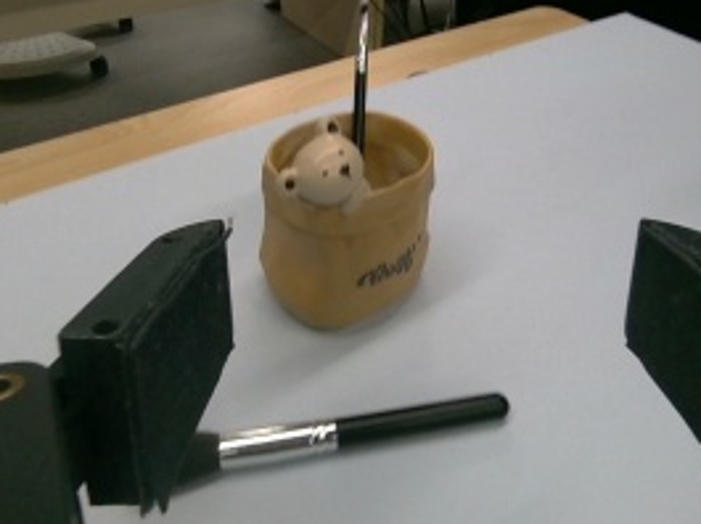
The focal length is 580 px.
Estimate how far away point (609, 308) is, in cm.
29.4
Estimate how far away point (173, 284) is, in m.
0.079
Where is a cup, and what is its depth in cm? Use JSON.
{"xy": [345, 234], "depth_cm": 24.0}
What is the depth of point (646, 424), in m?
0.244
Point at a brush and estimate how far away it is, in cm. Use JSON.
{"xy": [353, 430], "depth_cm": 22.8}
